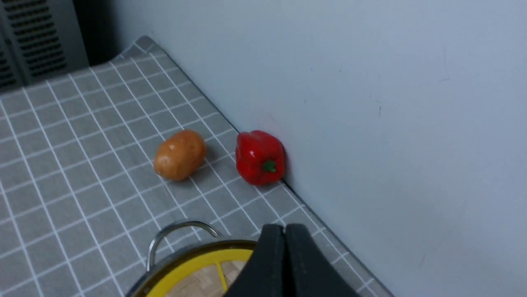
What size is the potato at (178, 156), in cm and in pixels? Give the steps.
Physical span ≈ 8.3 cm
Edge pixels: (158, 174), (201, 137)
Apparent span = √((201 − 158)² + (174 − 137)²) = 57 px
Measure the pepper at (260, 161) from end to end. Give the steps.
Physical span ≈ 8.3 cm
Edge pixels: (260, 130), (260, 185)
Apparent span = 185 − 130 = 55 px
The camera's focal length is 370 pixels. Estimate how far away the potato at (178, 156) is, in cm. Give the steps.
Distance from the camera = focal length × physical span / apparent span = 370 × 8.3 / 57 = 53.9 cm
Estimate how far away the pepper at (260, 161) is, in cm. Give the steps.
Distance from the camera = focal length × physical span / apparent span = 370 × 8.3 / 55 = 55.8 cm
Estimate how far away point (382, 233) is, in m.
0.487
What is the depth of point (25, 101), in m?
0.628
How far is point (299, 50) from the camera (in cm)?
46.3
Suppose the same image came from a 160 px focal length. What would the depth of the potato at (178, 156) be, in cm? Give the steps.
Distance from the camera = focal length × physical span / apparent span = 160 × 8.3 / 57 = 23.3 cm
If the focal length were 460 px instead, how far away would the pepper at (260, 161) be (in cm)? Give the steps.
Distance from the camera = focal length × physical span / apparent span = 460 × 8.3 / 55 = 69.4 cm
